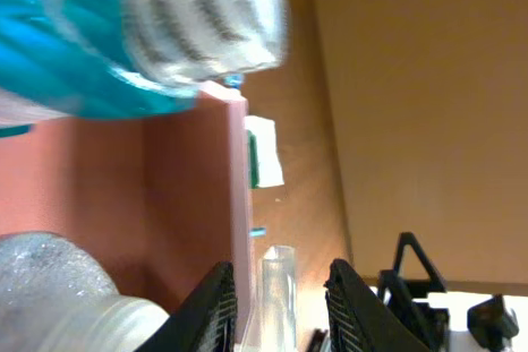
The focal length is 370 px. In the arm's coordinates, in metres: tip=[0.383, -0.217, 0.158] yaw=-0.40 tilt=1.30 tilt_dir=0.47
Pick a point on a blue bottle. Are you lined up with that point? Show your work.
Blue bottle: pixel (61, 39)
Spot straight below the gripper: (95, 279)
Gap right in the picture ≈ -0.048 m
Gap up in the picture ≈ 0.052 m
Picture right, in the arm's axes = (cos(yaw), sin(yaw)) = (cos(-0.40), sin(-0.40)) = (0.921, -0.389)
Picture up, in the arm's axes = (-sin(yaw), cos(yaw)) = (0.389, 0.921)
Move = gap right × picture right + gap up × picture up = -0.048 × (0.921, -0.389) + 0.052 × (0.389, 0.921) = (-0.024, 0.067) m
New position = tip + move = (0.383, -0.217) + (-0.024, 0.067) = (0.359, -0.150) m
Distance to move = √((-0.024)² + 0.067²) = 0.071 m
Lined up (within 0.02 m)? 0.071 ≥ 0.02, so no
